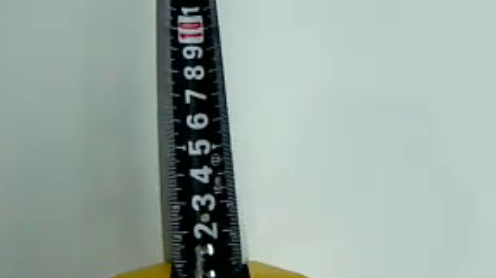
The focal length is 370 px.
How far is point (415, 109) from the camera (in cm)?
16.1
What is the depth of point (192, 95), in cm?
13.5
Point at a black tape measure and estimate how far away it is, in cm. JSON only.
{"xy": [197, 168], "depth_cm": 12.4}
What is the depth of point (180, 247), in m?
0.112
